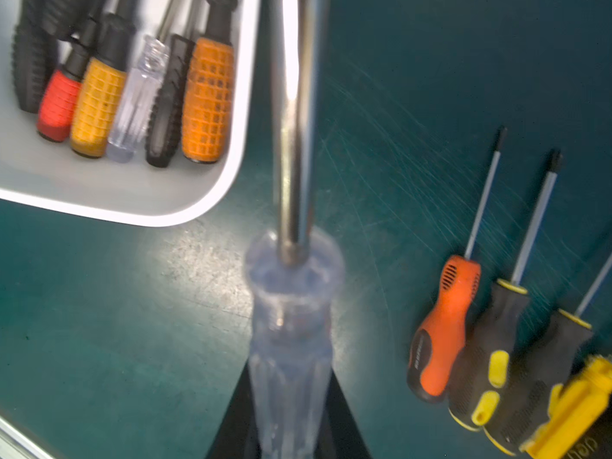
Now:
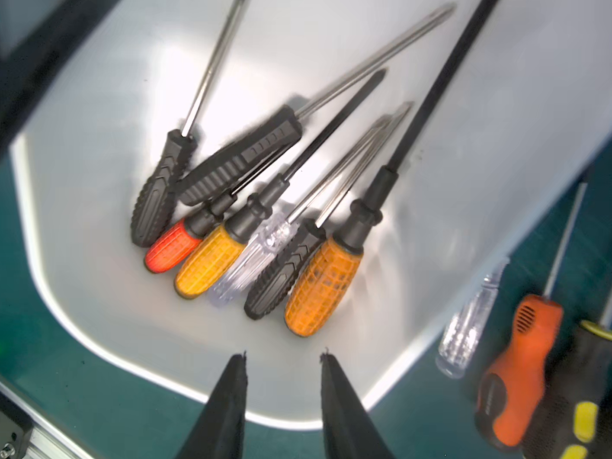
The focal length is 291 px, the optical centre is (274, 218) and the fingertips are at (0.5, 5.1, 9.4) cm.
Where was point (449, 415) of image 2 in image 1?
[388, 376]
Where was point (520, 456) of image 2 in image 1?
[445, 407]
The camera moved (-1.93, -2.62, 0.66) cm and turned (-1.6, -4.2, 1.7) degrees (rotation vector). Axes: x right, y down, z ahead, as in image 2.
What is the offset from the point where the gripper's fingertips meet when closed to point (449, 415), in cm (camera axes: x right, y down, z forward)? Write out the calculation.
In image 1: (388, 376)
Lens distortion: small
Corrected for the turn = (388, 376) rotated by (1.6, 4.2, -1.7) degrees = (416, 367)
Disparity in y = 367 - 415 = -48 px
Pixels from centre = 367 - 218 = 149 px
Depth = (focal length × move down - pixels from centre × move ahead) / disparity = (291 × (-2.62) - 149 × 0.66) / (-48) = (-762.42 - 98.34) / (-48) = -860.76 / (-48) = 17.9 cm
Right of the camera ≈ 10.7 cm
Down from the camera ≈ 11.3 cm
Offset = (right, down, depth) - fingertips = (10.7, 11.3, 17.9) - (0.5, 5.1, 9.4) = (10.2, 6.2, 8.5) cm
Is that point where the fingertips would close? no
